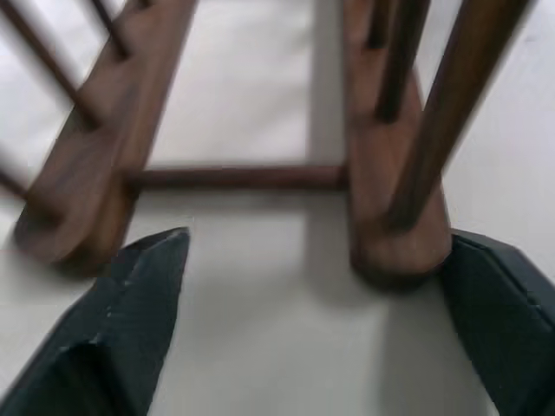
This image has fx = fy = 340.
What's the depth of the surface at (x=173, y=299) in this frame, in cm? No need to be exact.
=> around 9 cm
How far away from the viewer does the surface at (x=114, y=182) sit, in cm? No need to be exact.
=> around 11 cm
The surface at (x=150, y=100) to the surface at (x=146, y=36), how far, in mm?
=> around 40 mm
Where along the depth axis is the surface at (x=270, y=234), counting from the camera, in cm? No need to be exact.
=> around 11 cm
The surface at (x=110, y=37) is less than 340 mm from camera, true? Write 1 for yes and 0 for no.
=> 1
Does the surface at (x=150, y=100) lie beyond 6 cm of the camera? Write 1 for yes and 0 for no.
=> 1
